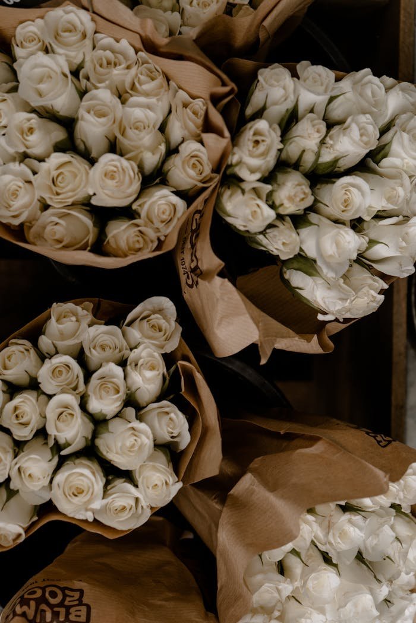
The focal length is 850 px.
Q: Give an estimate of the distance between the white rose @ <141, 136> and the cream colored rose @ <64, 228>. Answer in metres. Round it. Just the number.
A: 0.08
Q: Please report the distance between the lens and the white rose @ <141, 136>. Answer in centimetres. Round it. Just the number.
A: 58
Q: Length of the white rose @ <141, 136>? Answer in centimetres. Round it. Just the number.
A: 5
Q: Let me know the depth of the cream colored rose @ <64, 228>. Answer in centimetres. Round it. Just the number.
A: 59
